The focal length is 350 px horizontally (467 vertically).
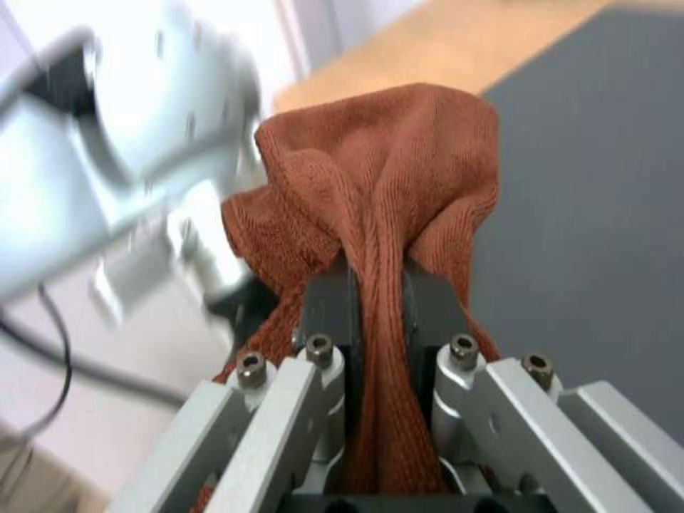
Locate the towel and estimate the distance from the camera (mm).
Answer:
(377, 186), 140 mm

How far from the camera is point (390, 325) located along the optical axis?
0.352 feet

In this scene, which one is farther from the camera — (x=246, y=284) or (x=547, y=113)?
(x=547, y=113)

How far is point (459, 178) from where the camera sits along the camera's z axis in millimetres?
154

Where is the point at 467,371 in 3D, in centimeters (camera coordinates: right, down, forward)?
(3.0, 2.1, 8.3)

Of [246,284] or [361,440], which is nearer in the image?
[361,440]

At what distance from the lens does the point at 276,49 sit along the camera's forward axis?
656 mm

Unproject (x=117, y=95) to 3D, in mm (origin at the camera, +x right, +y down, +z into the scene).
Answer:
(-135, -72, 205)

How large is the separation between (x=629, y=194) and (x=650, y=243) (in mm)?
45

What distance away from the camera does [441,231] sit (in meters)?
0.138

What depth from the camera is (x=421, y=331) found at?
93 mm

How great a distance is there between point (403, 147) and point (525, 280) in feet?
0.531

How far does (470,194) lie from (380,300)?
70 mm

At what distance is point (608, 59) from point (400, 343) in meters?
0.457

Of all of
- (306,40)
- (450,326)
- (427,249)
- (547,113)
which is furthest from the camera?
(306,40)

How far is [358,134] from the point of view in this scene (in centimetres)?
17.4

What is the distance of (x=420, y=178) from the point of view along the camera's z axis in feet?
0.470

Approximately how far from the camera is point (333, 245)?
14.1 cm
